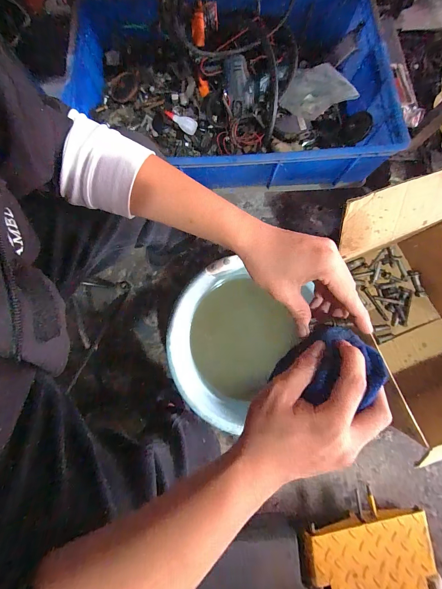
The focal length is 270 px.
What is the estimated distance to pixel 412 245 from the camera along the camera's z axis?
0.777m

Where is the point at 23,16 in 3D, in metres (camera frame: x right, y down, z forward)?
(-0.310, -0.436, 0.345)

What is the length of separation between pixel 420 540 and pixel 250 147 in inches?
38.68

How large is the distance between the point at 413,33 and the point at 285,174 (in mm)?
764

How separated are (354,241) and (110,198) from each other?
0.532 metres

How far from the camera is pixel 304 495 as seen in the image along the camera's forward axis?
0.793 meters

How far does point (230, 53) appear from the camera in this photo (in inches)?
19.97

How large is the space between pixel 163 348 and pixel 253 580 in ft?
1.685

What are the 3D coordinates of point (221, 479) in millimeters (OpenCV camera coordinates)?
(0, 147, 262)

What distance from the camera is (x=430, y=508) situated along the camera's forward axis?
0.806 metres

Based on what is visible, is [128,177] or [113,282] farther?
[113,282]

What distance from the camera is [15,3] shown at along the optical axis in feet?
1.060

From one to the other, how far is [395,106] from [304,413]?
656 mm

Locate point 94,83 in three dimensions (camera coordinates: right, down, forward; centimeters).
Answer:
(-33.2, -55.6, 61.4)

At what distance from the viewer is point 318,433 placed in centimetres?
24.0

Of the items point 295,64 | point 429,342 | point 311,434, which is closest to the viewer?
point 311,434

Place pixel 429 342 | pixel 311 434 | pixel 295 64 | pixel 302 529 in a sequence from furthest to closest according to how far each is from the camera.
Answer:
1. pixel 429 342
2. pixel 302 529
3. pixel 295 64
4. pixel 311 434

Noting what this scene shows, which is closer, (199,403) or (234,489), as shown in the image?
(234,489)

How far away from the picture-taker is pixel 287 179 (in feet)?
2.004

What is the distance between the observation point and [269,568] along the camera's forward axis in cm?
70.6

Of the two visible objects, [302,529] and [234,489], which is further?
[302,529]

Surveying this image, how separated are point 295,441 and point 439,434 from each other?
0.553 metres

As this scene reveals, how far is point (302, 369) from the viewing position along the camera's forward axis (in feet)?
0.880
